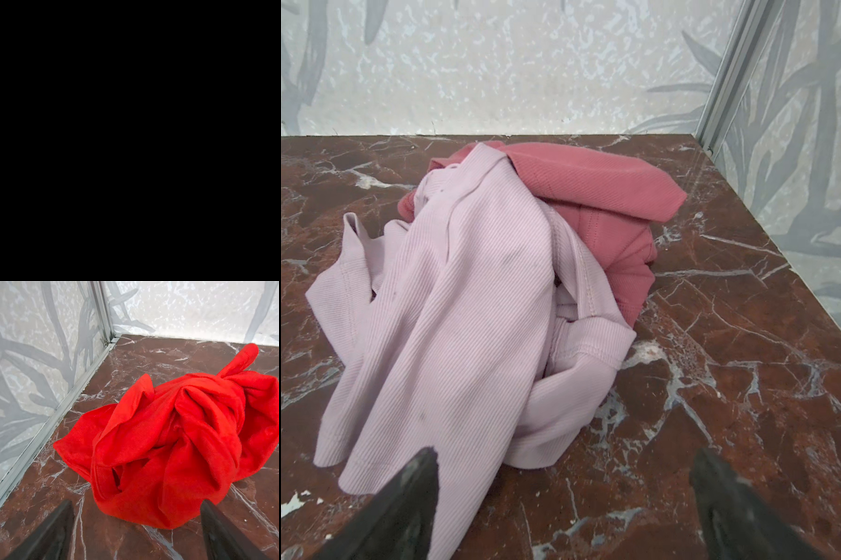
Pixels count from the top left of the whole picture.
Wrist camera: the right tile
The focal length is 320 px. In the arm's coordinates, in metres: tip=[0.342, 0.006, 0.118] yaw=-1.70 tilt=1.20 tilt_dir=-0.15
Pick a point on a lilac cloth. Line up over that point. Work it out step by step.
Lilac cloth: pixel (464, 300)
Where the gripper would land: (548, 519)
Error right in the picture ≈ -0.049 m
Error up in the picture ≈ 0.084 m
Picture right, in the arm's axes = (cos(yaw), sin(yaw)) = (cos(-1.70), sin(-1.70)) = (-0.129, -0.992)
Picture up, in the arm's axes = (-sin(yaw), cos(yaw)) = (0.992, -0.129)
Move = error right × picture right + error up × picture up = -0.049 × (-0.129, -0.992) + 0.084 × (0.992, -0.129) = (0.090, 0.038) m
Goal = tip + move = (0.342, 0.006) + (0.090, 0.038) = (0.432, 0.044) m
Length of the move = √(0.090² + 0.038²) = 0.098 m
Lined up before the move (within 0.02 m)? 0.098 ≥ 0.02, so no
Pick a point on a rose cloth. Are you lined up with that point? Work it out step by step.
Rose cloth: pixel (591, 185)
Where the gripper would land: (548, 519)
Error right in the picture ≈ 0.023 m
Error up in the picture ≈ 0.159 m
Picture right, in the arm's axes = (cos(yaw), sin(yaw)) = (cos(-1.70), sin(-1.70)) = (-0.129, -0.992)
Picture up, in the arm's axes = (-sin(yaw), cos(yaw)) = (0.992, -0.129)
Move = error right × picture right + error up × picture up = 0.023 × (-0.129, -0.992) + 0.159 × (0.992, -0.129) = (0.155, -0.043) m
Goal = tip + move = (0.342, 0.006) + (0.155, -0.043) = (0.497, -0.037) m
Length of the move = √(0.155² + (-0.043)²) = 0.161 m
Lined up (within 0.02 m)? 0.161 ≥ 0.02, so no
